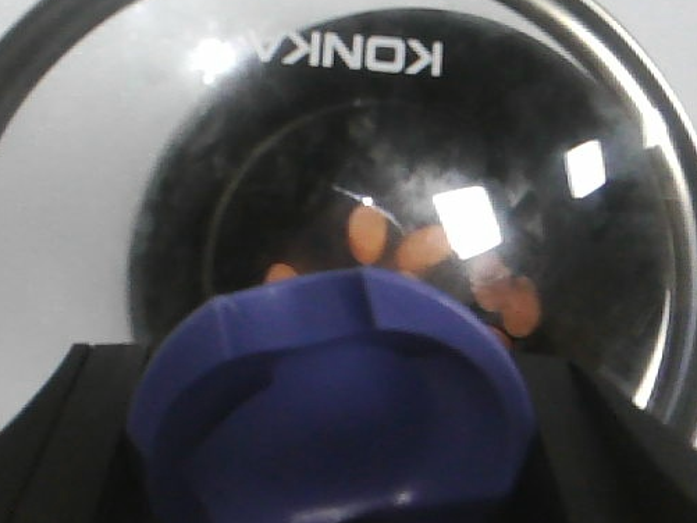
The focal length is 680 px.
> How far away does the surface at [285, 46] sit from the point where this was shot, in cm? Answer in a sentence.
The camera is separated from the surface at [285, 46] by 26.7 cm.
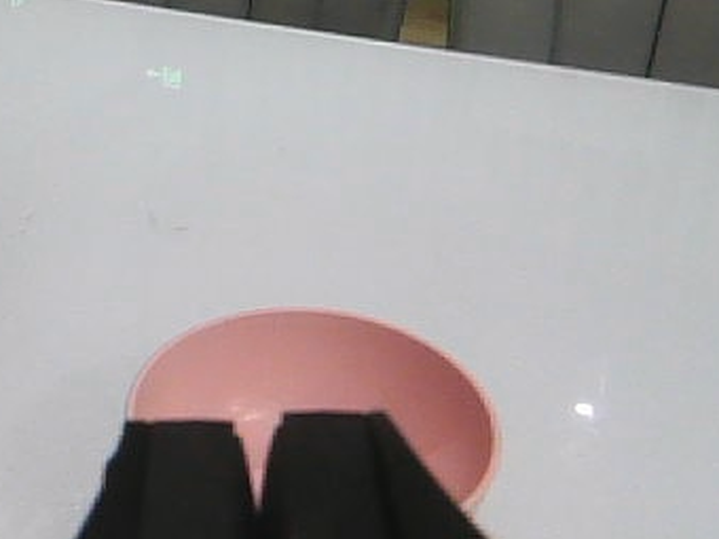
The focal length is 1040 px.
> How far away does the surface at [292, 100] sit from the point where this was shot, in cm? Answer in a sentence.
The camera is separated from the surface at [292, 100] by 79.3 cm.
